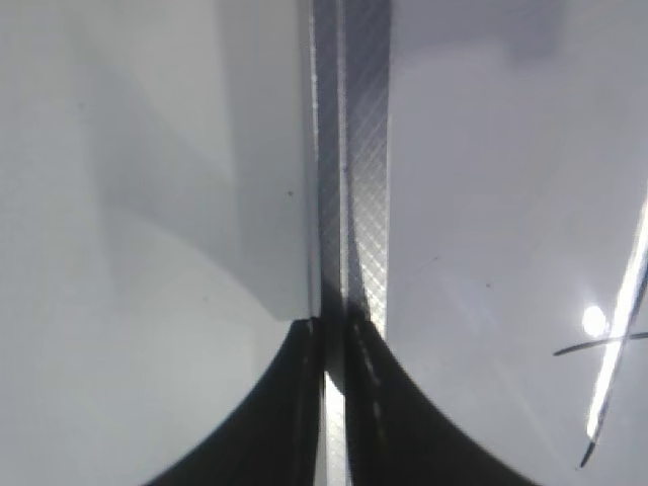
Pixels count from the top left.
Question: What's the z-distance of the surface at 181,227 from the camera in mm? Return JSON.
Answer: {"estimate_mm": 136}

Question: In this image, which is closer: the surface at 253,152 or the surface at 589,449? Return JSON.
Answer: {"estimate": "surface at 253,152"}

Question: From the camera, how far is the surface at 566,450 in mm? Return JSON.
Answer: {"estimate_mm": 181}

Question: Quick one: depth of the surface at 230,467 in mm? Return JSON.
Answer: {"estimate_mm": 64}

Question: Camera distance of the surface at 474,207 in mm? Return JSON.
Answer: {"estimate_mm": 142}

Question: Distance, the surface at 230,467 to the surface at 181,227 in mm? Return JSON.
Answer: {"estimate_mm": 82}

